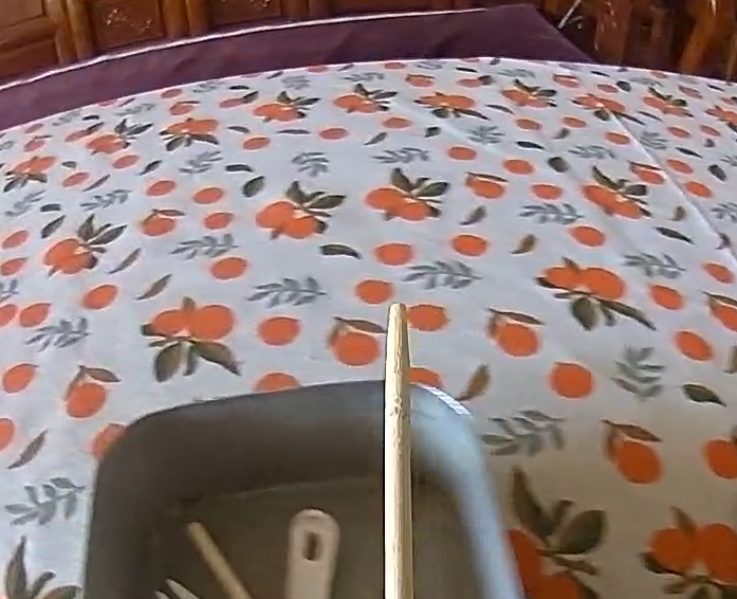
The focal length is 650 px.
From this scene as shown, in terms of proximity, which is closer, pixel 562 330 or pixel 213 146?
pixel 562 330

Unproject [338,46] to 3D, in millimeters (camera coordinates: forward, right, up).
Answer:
(978, -49, 407)

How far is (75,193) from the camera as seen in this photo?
44.4cm

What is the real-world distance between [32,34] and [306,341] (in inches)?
44.91

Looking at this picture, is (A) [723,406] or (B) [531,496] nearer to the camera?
(B) [531,496]

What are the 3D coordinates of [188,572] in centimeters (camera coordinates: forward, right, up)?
(20.5, -6.4, -9.1)

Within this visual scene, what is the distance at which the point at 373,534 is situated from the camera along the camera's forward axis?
22.4 cm

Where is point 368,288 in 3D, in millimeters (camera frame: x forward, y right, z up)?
(335, 0, 6)

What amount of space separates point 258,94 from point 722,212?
0.382m

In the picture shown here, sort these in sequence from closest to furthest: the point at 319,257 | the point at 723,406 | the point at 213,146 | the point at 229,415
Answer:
the point at 229,415
the point at 723,406
the point at 319,257
the point at 213,146

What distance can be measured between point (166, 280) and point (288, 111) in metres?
0.223

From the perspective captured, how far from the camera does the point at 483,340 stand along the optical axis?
0.304 m

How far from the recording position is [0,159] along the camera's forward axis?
1.699 ft

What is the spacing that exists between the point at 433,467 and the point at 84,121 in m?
0.493

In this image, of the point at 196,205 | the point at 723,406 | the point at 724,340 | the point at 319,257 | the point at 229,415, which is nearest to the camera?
the point at 229,415

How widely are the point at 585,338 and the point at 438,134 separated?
0.743 feet

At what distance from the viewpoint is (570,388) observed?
0.915 feet

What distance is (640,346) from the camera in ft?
0.986

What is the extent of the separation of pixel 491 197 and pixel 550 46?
0.708m

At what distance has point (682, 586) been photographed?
20.3 cm

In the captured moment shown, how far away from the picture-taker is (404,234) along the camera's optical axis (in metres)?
0.372

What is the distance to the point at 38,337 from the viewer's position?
1.058ft
